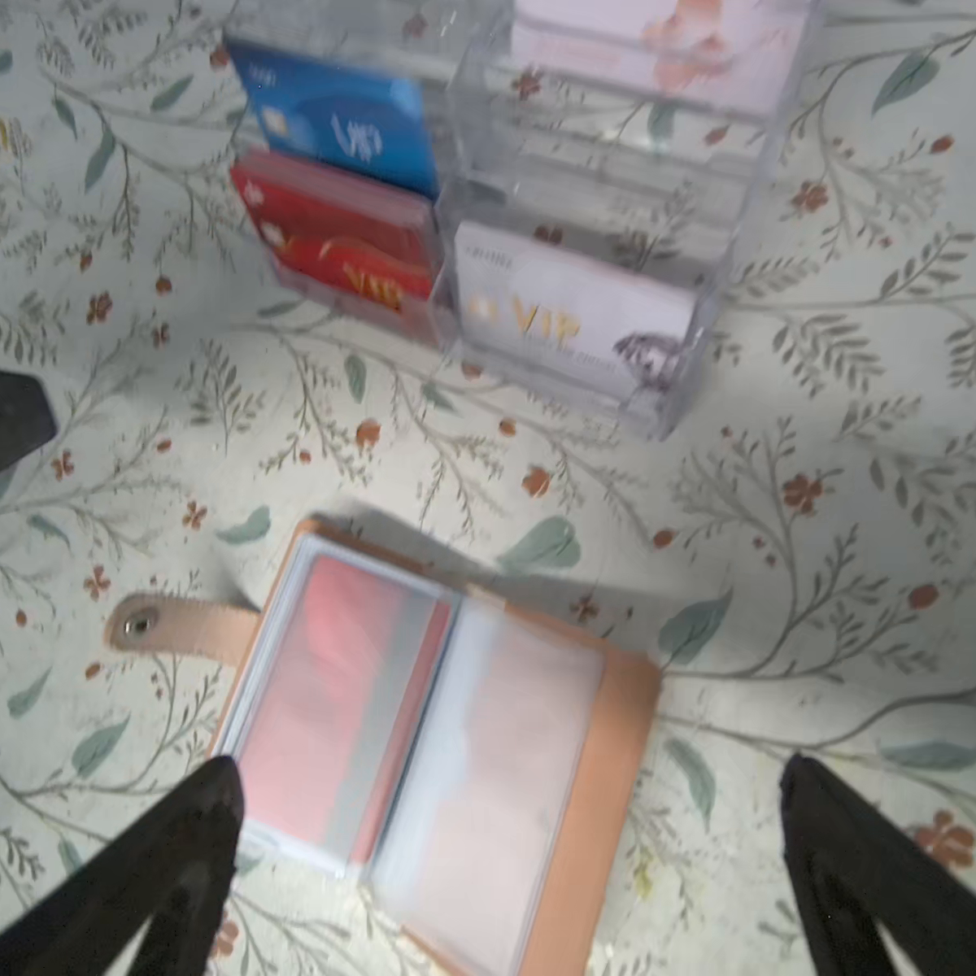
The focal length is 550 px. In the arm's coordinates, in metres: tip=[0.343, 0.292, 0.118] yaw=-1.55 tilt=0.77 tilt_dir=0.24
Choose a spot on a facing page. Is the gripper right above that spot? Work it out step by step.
Facing page: at (503, 762)
Spot straight below the gripper: (560, 723)
Error right in the picture ≈ -0.019 m
Error up in the picture ≈ -0.012 m
Picture right, in the arm's axes = (cos(yaw), sin(yaw)) = (cos(-1.55), sin(-1.55)) = (0.021, -1.000)
Picture up, in the arm's axes = (-sin(yaw), cos(yaw)) = (1.000, 0.021)
Move = error right × picture right + error up × picture up = -0.019 × (0.021, -1.000) + (-0.012) × (1.000, 0.021) = (-0.012, 0.019) m
Target = tip + move = (0.343, 0.292) + (-0.012, 0.019) = (0.331, 0.311) m
Length of the move = √((-0.012)² + 0.019²) = 0.022 m
Lined up (within 0.02 m)? 0.022 ≥ 0.02, so no
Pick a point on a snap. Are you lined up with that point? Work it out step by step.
Snap: at (138, 627)
Spot straight below the gripper: (560, 723)
Error right in the picture ≈ -0.153 m
Error up in the picture ≈ 0.028 m
Picture right, in the arm's axes = (cos(yaw), sin(yaw)) = (cos(-1.55), sin(-1.55)) = (0.021, -1.000)
Picture up, in the arm's axes = (-sin(yaw), cos(yaw)) = (1.000, 0.021)
Move = error right × picture right + error up × picture up = -0.153 × (0.021, -1.000) + 0.028 × (1.000, 0.021) = (0.025, 0.154) m
Target = tip + move = (0.343, 0.292) + (0.025, 0.154) = (0.368, 0.446) m
Length of the move = √(0.025² + 0.154²) = 0.156 m
Lined up (within 0.02 m)? 0.156 ≥ 0.02, so no
